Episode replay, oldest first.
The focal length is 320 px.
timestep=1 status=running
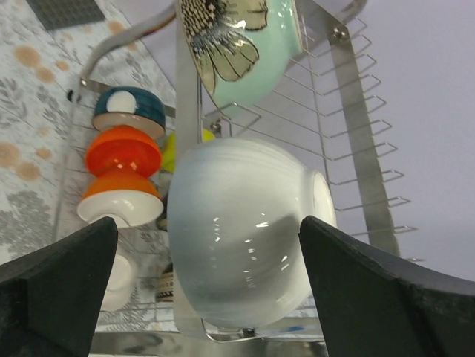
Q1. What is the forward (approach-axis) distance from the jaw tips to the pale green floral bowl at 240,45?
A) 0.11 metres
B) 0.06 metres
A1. A

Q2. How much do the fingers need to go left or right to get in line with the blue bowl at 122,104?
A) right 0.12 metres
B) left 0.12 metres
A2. B

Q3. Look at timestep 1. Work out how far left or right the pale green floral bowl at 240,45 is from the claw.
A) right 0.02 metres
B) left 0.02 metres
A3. A

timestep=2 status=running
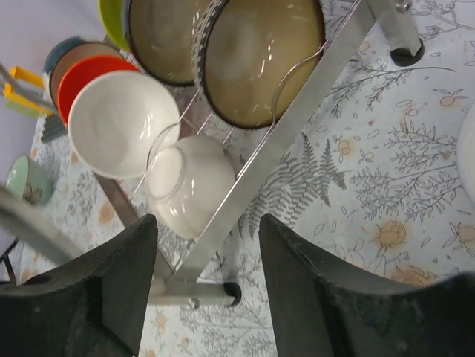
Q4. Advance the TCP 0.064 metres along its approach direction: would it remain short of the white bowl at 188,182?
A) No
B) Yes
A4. B

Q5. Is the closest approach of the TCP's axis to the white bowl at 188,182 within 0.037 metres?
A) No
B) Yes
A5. A

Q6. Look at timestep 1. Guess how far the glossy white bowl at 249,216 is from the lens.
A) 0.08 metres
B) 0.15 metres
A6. B

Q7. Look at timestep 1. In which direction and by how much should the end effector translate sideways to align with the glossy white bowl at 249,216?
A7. Right 0.02 metres

